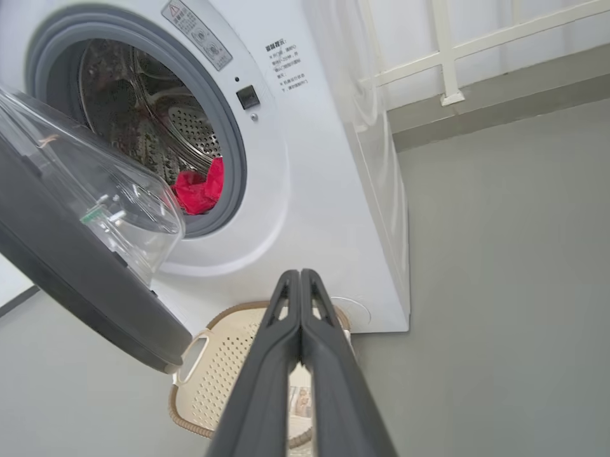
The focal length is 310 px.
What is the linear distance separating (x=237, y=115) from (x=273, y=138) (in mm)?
51

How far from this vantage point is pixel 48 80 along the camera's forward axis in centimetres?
39.1

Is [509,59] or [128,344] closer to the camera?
[128,344]

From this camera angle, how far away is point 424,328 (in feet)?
1.796

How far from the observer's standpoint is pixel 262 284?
53.9cm

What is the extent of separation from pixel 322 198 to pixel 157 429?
0.570 metres

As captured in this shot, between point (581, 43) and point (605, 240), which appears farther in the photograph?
point (581, 43)

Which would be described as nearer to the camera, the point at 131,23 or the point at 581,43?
the point at 131,23

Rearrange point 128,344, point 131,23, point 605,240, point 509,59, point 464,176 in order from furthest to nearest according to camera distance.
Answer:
point 509,59
point 464,176
point 605,240
point 131,23
point 128,344

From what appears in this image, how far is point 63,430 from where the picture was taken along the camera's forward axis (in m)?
0.670

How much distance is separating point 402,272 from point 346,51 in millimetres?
358

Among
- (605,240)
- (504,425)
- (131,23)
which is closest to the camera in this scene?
(131,23)

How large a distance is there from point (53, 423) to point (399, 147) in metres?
1.240

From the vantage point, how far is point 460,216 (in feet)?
2.383

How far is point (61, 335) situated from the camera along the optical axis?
39.66 inches

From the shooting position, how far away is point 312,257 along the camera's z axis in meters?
0.469

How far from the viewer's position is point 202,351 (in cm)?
53.7

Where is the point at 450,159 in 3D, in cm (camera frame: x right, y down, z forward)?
(41.8, -19.8, 91.4)

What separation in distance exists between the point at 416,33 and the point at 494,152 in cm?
46.0

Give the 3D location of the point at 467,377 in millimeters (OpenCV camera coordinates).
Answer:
(238, 218, 460)

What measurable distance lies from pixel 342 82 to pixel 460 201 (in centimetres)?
53.4

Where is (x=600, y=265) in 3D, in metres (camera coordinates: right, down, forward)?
(0.475, 0.060, 0.507)

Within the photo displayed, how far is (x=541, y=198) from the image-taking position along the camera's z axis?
666 mm
